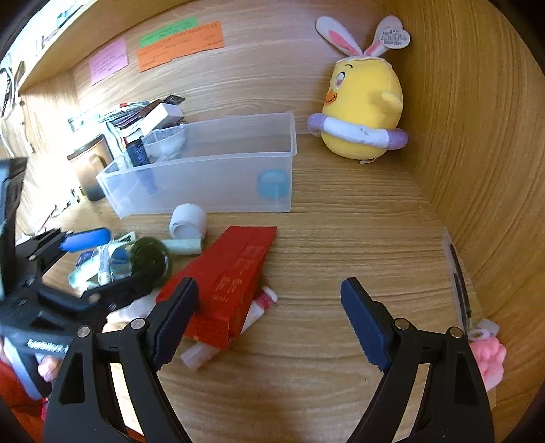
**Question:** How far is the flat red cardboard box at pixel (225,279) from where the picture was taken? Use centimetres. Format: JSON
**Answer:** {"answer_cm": 13.6}

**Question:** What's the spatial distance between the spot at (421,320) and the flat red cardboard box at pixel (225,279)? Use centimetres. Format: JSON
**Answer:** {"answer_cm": 15.8}

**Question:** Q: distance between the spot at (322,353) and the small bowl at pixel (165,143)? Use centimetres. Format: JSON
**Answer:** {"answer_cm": 39.6}

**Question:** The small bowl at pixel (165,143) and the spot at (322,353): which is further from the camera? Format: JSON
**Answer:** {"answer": "small bowl at pixel (165,143)"}

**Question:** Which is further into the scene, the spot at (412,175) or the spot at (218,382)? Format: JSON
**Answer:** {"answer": "spot at (412,175)"}

